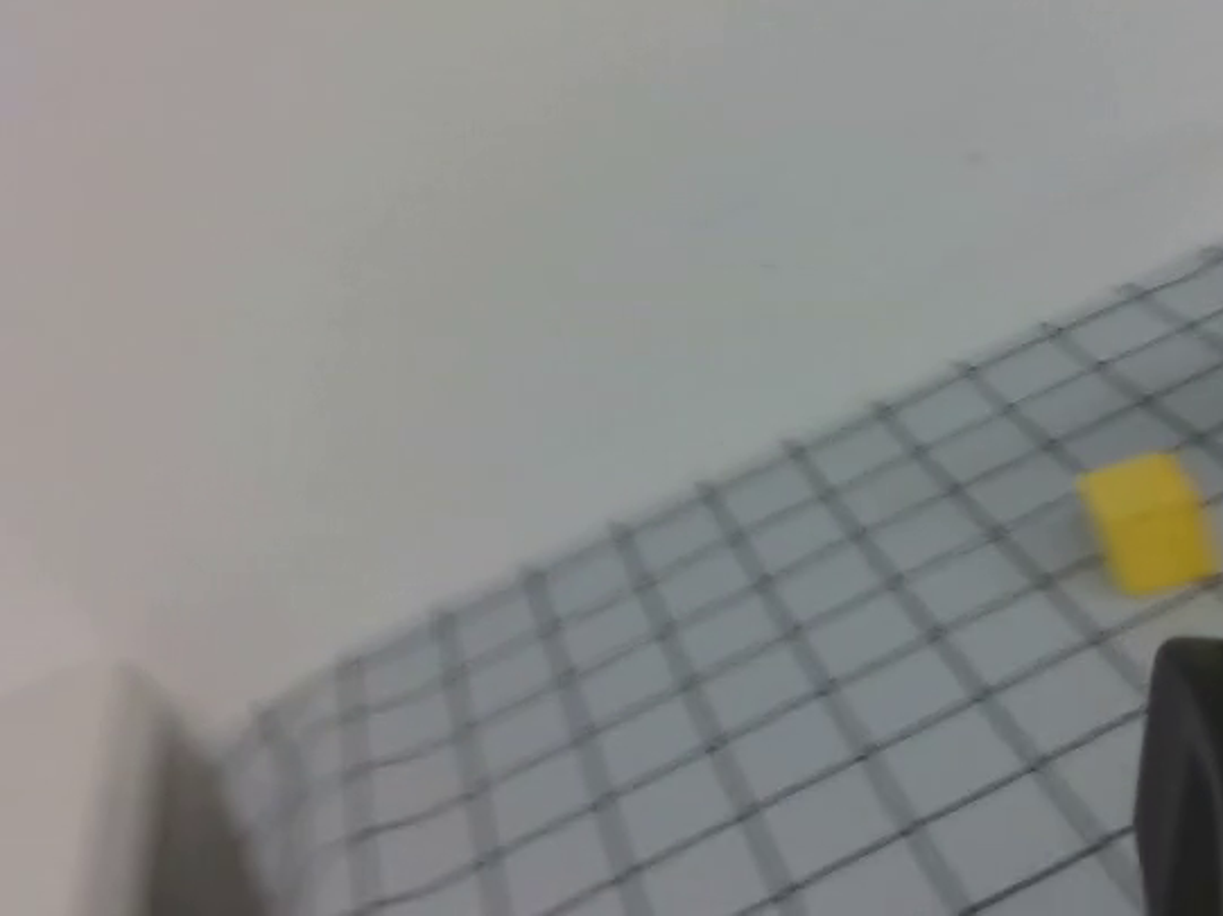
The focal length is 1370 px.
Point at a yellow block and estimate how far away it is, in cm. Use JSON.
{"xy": [1142, 503], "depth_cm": 52.4}
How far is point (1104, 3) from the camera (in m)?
0.667
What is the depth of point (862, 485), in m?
0.670
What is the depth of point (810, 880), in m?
0.473
